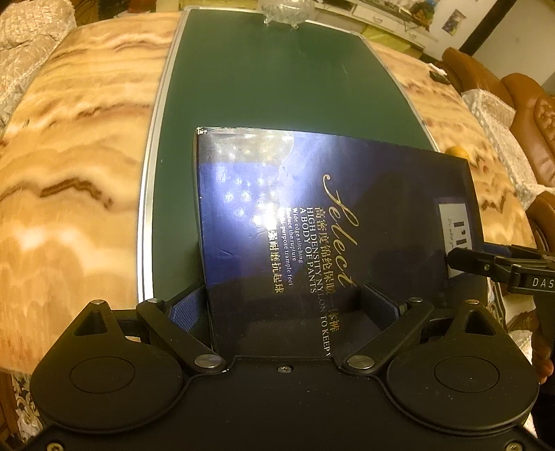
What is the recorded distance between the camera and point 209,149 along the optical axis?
0.130m

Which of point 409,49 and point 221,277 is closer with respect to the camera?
point 221,277

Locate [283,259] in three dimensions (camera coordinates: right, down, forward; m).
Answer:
(0.000, 0.018, 0.132)

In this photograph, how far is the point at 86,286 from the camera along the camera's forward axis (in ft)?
0.752

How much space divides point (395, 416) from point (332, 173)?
0.440ft

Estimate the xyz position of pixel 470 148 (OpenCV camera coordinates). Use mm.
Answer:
(568, -229, 618)

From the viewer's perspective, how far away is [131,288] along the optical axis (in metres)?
0.247

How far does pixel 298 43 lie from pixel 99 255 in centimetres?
62.1

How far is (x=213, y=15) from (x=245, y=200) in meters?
0.695

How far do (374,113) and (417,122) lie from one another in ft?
0.458

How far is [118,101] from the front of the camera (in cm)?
34.0

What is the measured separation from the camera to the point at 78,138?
0.294 meters

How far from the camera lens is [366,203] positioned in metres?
0.158

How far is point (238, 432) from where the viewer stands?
0.125 ft

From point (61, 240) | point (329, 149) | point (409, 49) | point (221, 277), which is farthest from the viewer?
point (409, 49)

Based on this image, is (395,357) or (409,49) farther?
(409,49)

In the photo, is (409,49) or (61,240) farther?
(409,49)

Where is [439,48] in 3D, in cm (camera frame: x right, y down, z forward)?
(163.1, -183.8, 188.5)

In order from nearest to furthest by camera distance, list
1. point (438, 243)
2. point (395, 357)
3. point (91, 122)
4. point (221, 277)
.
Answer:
point (395, 357), point (221, 277), point (438, 243), point (91, 122)

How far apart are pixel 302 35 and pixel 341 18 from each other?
1.620 m

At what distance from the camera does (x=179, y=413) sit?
0.041 metres

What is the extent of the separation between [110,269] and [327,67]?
1.898 ft

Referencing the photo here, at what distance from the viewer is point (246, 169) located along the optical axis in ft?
0.440
